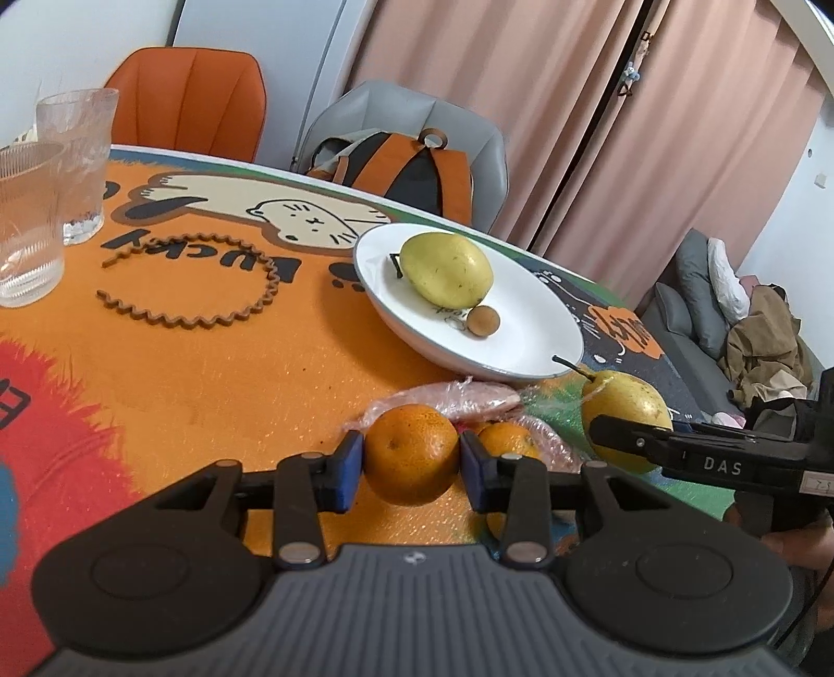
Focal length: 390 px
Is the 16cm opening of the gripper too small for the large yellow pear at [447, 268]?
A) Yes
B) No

B

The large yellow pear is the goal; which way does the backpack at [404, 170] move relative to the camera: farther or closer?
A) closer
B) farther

A

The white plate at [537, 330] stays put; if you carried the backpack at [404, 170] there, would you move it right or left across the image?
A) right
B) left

A

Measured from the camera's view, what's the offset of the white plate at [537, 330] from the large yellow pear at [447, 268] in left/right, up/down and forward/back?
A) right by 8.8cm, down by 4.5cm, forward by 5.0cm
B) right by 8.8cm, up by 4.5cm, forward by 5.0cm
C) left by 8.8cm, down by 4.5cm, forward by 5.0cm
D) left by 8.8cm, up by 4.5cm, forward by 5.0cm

A

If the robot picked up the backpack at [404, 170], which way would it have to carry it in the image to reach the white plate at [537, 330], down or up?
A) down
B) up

A

